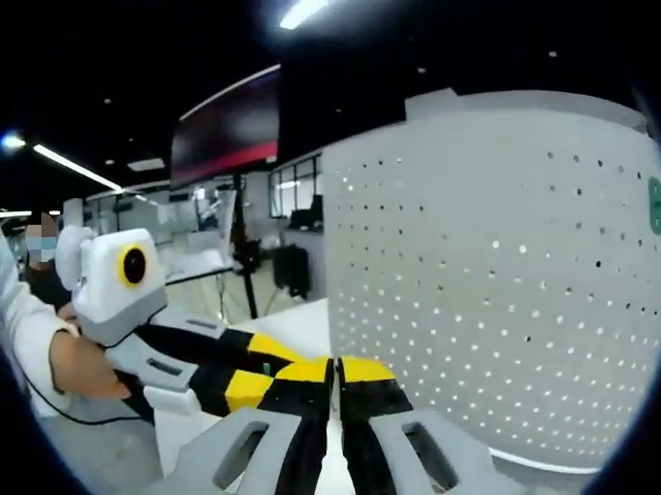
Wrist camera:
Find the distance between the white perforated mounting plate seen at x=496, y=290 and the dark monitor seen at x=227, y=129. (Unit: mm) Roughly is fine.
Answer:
793
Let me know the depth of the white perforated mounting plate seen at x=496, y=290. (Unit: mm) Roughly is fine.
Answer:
152
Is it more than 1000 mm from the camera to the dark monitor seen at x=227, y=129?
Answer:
no
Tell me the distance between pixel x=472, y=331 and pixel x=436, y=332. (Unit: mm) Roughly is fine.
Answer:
43
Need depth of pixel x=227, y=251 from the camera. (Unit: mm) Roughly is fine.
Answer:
721
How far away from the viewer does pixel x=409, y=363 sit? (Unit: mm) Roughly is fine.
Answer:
241
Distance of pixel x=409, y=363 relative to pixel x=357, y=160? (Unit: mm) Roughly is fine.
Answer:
265
